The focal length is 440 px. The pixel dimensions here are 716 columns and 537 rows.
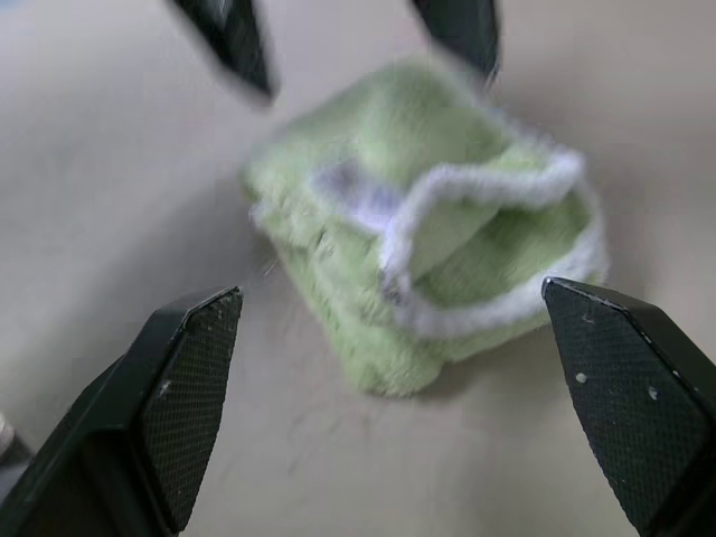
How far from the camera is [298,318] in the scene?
0.203 m

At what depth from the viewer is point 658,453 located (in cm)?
6.5

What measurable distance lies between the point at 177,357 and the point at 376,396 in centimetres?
12.1

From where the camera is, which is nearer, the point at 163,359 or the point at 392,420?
the point at 163,359

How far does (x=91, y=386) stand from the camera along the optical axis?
0.203 ft

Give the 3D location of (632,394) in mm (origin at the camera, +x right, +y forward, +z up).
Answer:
(45, 71, -20)

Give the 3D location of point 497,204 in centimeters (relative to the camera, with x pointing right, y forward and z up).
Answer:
(4.9, 14.9, 2.2)

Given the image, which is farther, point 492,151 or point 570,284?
point 492,151

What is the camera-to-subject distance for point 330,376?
184 millimetres

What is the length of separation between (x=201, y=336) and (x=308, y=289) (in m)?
0.125

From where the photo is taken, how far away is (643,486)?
0.068 meters

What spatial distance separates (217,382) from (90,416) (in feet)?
0.095

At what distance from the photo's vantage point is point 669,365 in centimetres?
6.3

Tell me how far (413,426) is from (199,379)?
11.0cm

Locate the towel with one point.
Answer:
(432,280)

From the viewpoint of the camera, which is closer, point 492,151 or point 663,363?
point 663,363

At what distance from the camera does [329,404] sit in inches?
7.00

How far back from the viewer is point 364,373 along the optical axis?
0.172 m
